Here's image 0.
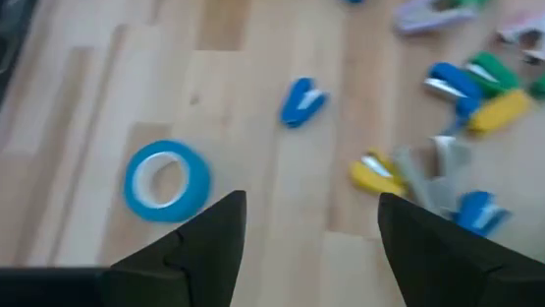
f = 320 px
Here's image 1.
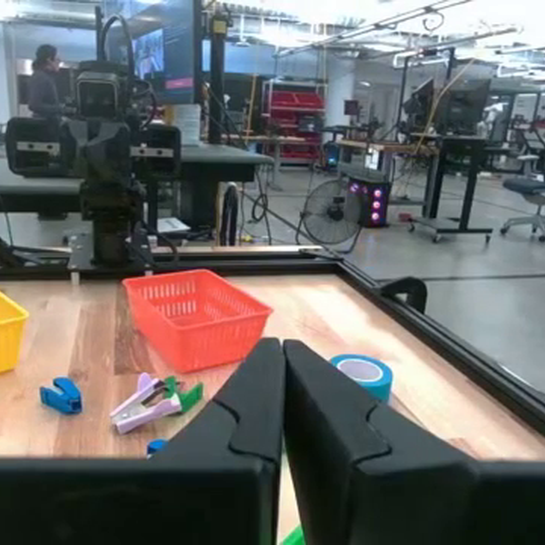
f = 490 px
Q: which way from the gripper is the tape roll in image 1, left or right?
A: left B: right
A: B
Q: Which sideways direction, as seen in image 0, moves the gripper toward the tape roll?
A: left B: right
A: A
